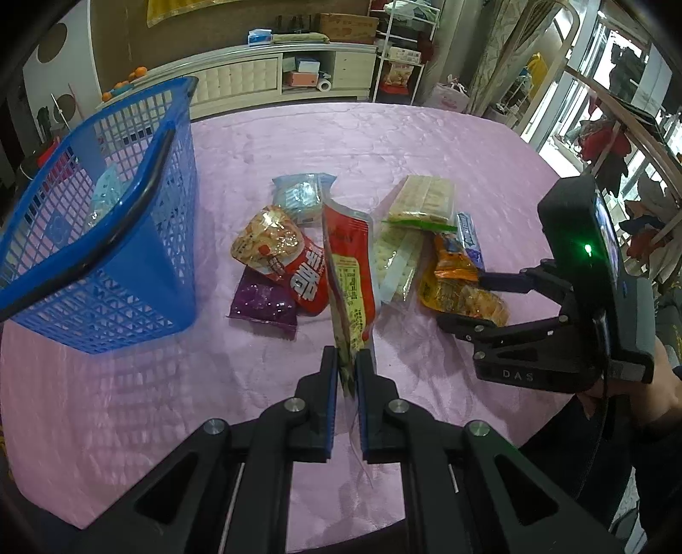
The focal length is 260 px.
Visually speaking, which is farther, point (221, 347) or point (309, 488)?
point (221, 347)

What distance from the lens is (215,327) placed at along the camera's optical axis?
166 mm

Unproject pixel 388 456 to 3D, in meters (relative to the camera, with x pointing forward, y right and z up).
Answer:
(0.064, 0.013, -0.050)

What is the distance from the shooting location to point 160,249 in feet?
0.365

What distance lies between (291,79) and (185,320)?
1552 millimetres

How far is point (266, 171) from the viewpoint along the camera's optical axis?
0.256 m

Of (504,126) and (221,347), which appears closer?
(221,347)

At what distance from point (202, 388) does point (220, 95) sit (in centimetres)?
153.7

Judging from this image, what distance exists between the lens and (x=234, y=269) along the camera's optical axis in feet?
0.628

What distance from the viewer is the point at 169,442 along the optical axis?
0.389 ft

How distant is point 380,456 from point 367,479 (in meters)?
0.094

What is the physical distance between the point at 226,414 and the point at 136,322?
0.281 ft

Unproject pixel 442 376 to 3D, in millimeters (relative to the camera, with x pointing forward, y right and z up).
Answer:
(168, 69, -64)

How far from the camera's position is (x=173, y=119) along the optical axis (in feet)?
0.366

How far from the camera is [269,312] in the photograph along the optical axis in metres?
0.172

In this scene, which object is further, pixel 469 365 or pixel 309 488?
pixel 469 365

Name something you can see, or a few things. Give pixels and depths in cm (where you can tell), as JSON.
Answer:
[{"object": "red-orange bag", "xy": [281, 256], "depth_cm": 17.9}, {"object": "blue mesh basket", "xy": [128, 239]}, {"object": "purple packet", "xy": [262, 301], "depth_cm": 17.4}, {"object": "light blue packet", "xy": [299, 196], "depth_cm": 21.2}]

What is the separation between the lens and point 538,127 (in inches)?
45.25
